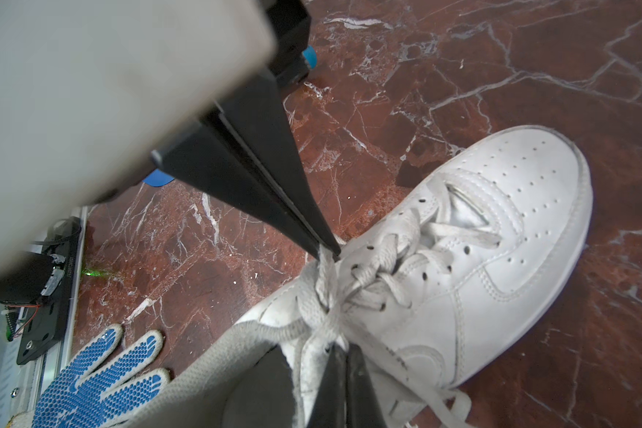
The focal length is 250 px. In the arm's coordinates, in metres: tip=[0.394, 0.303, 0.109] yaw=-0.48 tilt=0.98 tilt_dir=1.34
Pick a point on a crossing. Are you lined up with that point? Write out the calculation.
Crossing: pixel (327, 293)
Where the gripper would land if it went straight down: (388, 351)
Offset right in the picture ~ 0.000 m
Offset up in the picture ~ 0.020 m
Picture right, in the arm's axes = (cos(yaw), sin(yaw)) = (cos(-0.48), sin(-0.48)) = (0.887, -0.462)
Picture up, in the arm's axes = (-sin(yaw), cos(yaw)) = (0.462, 0.887)
Move = offset right * picture right + offset up * picture up = 0.000 * (0.887, -0.462) + 0.020 * (0.462, 0.887) = (0.009, 0.018) m
Goal = tip + move = (0.394, 0.303) + (0.009, 0.018) = (0.403, 0.321) m
Length of the move = sqrt(0.009**2 + 0.018**2) = 0.02012 m
Lined up (within 0.02 m)? 0.02012 >= 0.02, so no
